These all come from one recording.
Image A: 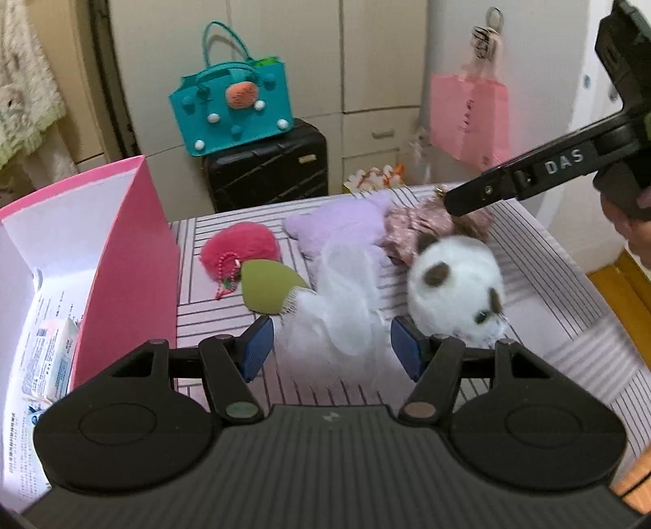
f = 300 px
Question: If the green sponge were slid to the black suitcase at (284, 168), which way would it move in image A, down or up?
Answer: up

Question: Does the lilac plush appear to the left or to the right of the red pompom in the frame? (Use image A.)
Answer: right

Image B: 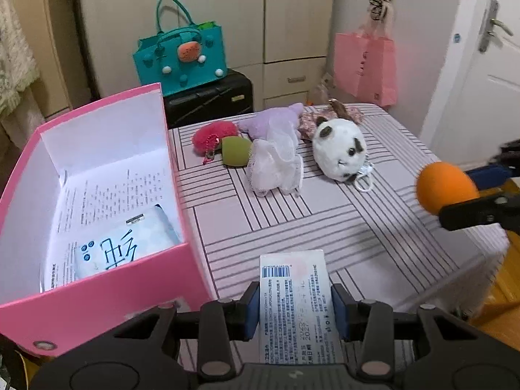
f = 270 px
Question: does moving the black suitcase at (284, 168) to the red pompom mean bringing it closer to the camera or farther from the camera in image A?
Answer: closer

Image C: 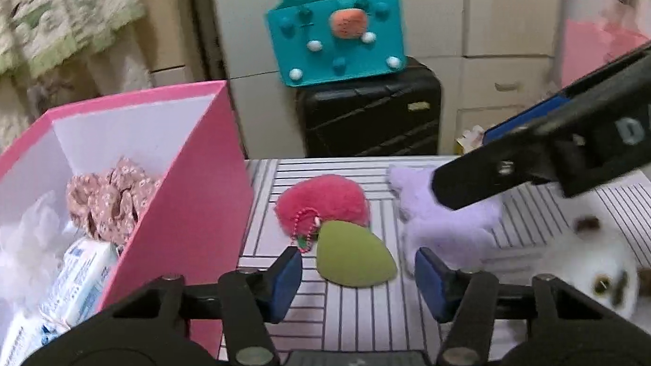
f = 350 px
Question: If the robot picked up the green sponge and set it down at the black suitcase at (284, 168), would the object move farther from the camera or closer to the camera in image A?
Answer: farther

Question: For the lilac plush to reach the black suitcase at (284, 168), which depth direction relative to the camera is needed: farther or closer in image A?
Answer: farther

